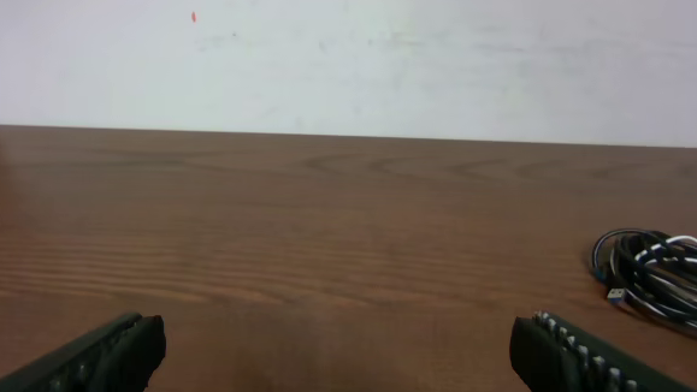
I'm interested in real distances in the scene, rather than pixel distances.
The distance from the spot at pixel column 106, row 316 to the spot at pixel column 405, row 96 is 47.4 centimetres.
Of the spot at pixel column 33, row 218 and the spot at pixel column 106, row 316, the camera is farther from the spot at pixel column 33, row 218.
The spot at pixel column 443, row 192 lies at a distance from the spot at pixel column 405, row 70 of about 20.6 centimetres.
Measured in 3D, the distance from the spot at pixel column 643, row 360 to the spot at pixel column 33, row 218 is 57.7 centimetres.
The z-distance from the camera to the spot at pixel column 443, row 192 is 48.5 centimetres.
